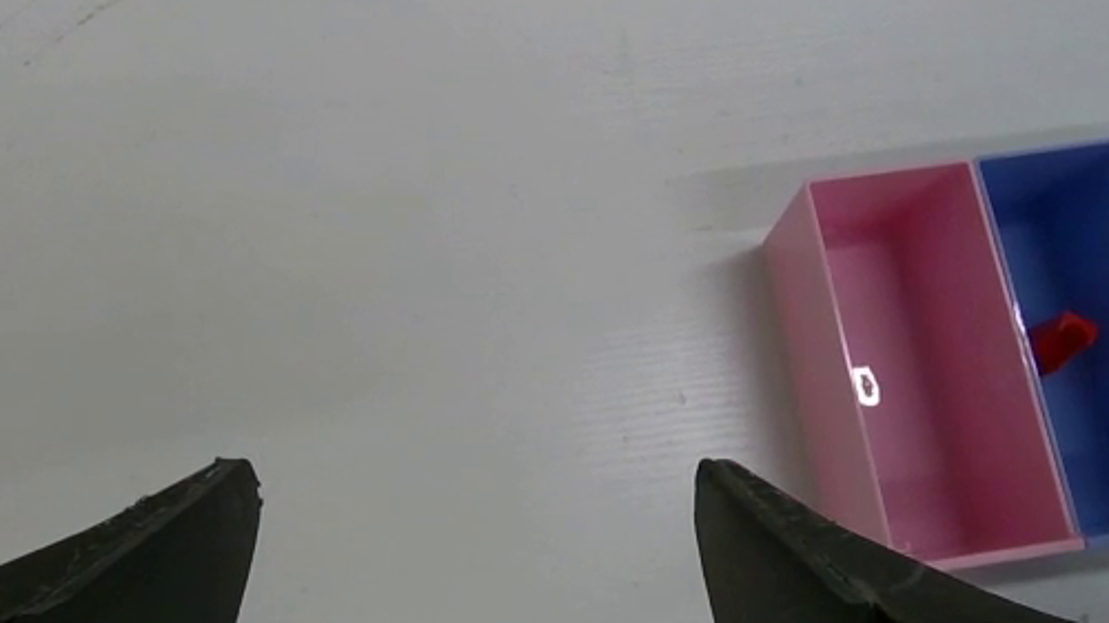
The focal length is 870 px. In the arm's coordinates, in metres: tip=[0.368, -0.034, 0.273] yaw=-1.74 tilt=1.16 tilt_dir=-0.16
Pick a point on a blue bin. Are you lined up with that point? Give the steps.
Blue bin: at (1081, 211)
Spot straight below the gripper: (497, 572)
Error right in the picture ≈ 0.274 m
Error up in the picture ≈ 0.161 m
Picture right, in the arm's axes = (cos(yaw), sin(yaw)) = (cos(-1.74), sin(-1.74)) = (-0.168, -0.986)
Picture up, in the arm's axes = (-sin(yaw), cos(yaw)) = (0.986, -0.168)
Move = error right × picture right + error up × picture up = 0.274 × (-0.168, -0.986) + 0.161 × (0.986, -0.168) = (0.113, -0.297) m
Goal = tip + move = (0.368, -0.034) + (0.113, -0.297) = (0.481, -0.331) m
Distance to move = √(0.113² + (-0.297)²) = 0.318 m
Lined up (within 0.02 m)? 0.318 ≥ 0.02, so no
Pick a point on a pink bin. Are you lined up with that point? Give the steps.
Pink bin: at (912, 371)
Spot straight below the gripper: (497, 572)
Error right in the picture ≈ 0.200 m
Error up in the picture ≈ 0.093 m
Picture right, in the arm's axes = (cos(yaw), sin(yaw)) = (cos(-1.74), sin(-1.74)) = (-0.168, -0.986)
Picture up, in the arm's axes = (-sin(yaw), cos(yaw)) = (0.986, -0.168)
Move = error right × picture right + error up × picture up = 0.200 × (-0.168, -0.986) + 0.093 × (0.986, -0.168) = (0.058, -0.213) m
Goal = tip + move = (0.368, -0.034) + (0.058, -0.213) = (0.426, -0.247) m
Distance to move = √(0.058² + (-0.213)²) = 0.221 m
Lined up (within 0.02 m)? 0.221 ≥ 0.02, so no
